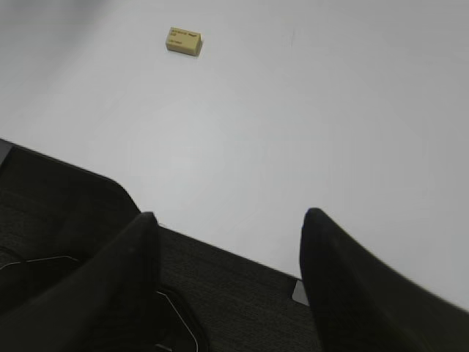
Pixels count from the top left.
Prompt: How far are the gripper fingertips from the eraser at (181, 40), in m?
Response: 0.289 metres

